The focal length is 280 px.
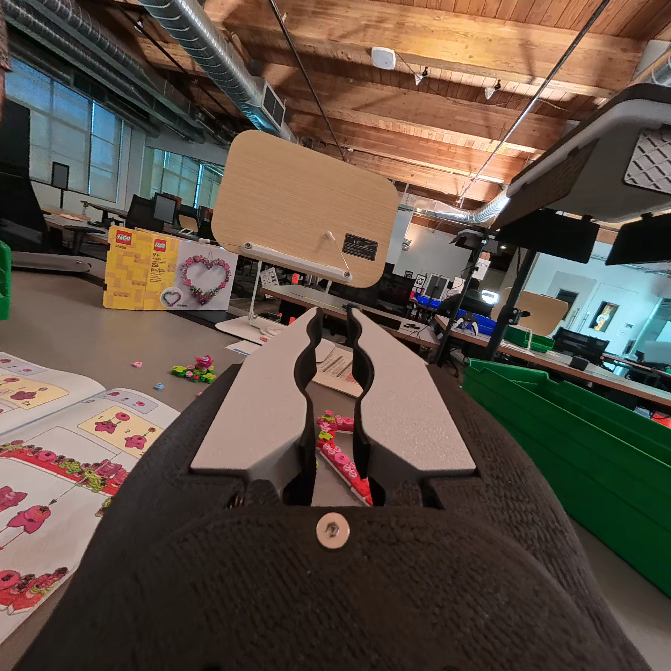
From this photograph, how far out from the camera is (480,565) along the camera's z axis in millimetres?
46

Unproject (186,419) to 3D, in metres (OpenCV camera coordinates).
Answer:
(-0.041, 0.023, 0.077)

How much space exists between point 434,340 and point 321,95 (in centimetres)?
437.8

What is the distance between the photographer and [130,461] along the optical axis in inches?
8.35

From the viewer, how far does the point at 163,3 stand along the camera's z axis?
2.40 meters

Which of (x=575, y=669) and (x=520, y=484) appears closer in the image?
(x=575, y=669)

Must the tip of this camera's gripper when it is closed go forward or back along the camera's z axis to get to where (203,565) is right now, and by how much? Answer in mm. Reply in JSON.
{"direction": "back", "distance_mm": 107}

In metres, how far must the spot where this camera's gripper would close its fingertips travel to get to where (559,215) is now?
0.60

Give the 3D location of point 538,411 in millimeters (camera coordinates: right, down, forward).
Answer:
(242, 90, 335)

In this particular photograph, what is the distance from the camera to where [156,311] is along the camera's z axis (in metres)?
0.54

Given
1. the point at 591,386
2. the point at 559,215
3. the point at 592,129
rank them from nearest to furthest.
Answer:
1. the point at 592,129
2. the point at 559,215
3. the point at 591,386

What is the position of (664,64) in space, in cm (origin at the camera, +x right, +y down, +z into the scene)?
(209.6, -172.3, 179.2)

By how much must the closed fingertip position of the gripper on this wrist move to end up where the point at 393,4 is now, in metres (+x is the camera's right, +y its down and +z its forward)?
(0.563, -3.192, 2.569)

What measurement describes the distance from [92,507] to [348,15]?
4.26 meters

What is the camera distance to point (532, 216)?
0.54 metres

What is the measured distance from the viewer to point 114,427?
0.23 metres

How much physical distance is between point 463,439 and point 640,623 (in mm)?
302

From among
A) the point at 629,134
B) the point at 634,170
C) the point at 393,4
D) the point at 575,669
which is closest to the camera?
the point at 575,669

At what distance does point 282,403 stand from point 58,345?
1.335 feet

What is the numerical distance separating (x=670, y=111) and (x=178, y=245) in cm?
67.3

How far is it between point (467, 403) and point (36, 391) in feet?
1.11

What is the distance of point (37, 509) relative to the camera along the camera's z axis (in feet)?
0.54

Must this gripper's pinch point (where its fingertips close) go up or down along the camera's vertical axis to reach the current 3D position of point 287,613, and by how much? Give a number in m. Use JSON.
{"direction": "down", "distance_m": 0.054}

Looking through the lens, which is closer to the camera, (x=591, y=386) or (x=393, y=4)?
(x=591, y=386)

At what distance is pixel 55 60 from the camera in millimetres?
4933

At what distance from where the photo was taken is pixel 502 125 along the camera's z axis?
146.06 inches

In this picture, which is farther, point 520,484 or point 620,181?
point 620,181
